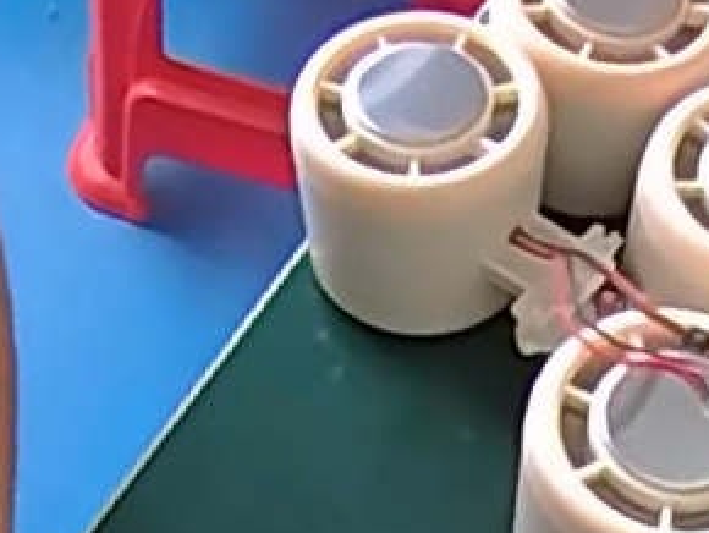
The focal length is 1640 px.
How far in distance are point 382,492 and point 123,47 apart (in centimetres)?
84.3

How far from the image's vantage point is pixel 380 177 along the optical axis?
34.7 cm

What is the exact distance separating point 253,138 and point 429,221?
2.663ft

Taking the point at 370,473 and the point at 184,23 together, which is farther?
the point at 184,23

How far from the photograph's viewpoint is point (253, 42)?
1.383 meters

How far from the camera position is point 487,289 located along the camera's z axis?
37.3 centimetres

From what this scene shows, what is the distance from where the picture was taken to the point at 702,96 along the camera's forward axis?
35.6cm

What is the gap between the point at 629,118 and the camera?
362 mm

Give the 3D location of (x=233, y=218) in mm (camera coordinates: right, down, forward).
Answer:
(-90, -35, 1217)

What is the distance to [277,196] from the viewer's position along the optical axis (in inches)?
46.07

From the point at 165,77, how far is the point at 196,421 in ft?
2.669

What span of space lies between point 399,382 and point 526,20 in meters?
0.088

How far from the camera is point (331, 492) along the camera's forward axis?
37.3 cm

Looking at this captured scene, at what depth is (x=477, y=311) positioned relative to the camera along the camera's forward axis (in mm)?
376

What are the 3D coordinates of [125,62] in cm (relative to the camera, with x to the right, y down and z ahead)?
(-16.4, -14.6, 117.7)

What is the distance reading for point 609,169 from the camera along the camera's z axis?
0.369m

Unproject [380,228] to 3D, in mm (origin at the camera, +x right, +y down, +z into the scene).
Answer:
(6, -8, 358)

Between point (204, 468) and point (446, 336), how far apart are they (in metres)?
0.063

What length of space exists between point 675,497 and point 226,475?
112 mm
